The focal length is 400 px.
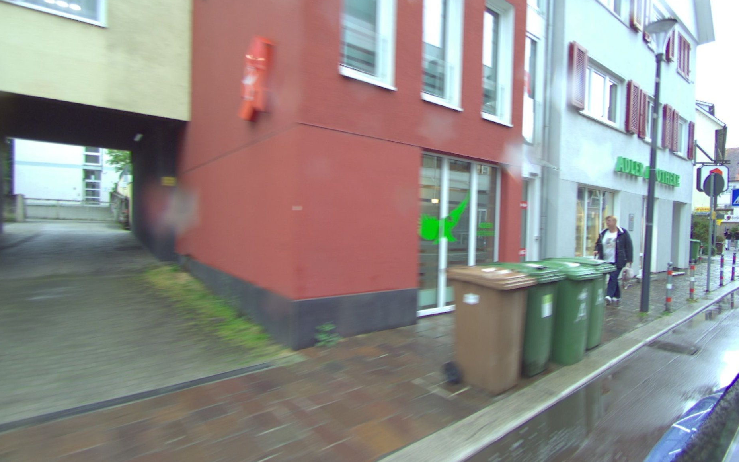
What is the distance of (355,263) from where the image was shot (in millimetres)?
4978

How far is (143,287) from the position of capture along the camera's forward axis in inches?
286

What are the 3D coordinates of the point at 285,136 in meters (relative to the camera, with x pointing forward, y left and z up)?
(4.75, 1.02, 1.09)

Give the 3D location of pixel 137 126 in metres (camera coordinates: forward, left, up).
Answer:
(12.06, 7.11, 3.09)

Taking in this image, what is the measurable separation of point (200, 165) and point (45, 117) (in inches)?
267

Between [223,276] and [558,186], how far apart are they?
22.0 feet

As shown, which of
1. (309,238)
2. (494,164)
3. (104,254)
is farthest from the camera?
(104,254)

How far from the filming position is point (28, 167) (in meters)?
34.6

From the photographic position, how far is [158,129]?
10.3m

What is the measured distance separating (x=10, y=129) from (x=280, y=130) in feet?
44.4

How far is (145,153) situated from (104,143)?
3.94 metres

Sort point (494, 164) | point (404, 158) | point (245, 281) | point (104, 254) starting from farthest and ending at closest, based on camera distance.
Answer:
point (104, 254) > point (494, 164) > point (245, 281) > point (404, 158)

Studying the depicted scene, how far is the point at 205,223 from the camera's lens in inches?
308

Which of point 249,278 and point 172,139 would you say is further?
point 172,139

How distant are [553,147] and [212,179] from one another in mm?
6869

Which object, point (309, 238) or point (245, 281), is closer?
point (309, 238)

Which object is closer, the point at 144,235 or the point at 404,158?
the point at 404,158

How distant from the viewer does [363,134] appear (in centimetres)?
499

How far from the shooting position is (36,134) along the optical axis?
539 inches

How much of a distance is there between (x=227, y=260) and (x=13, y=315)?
9.28 feet

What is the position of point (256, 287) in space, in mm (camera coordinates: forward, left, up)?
(5453, 1564, -756)

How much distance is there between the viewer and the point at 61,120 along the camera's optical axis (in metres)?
11.5

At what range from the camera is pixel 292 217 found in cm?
457
